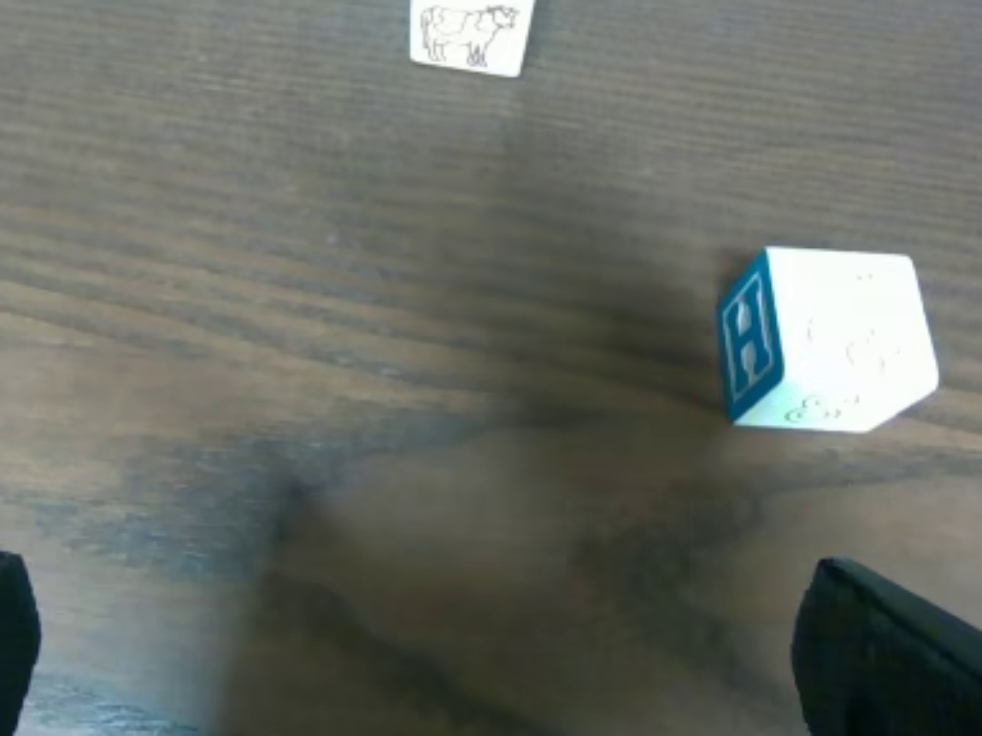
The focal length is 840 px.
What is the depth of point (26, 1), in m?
0.235
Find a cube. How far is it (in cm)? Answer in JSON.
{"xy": [821, 316], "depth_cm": 16.5}
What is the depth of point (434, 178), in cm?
21.4
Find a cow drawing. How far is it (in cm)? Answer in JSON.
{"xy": [449, 26], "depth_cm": 21.4}
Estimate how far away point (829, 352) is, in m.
0.163
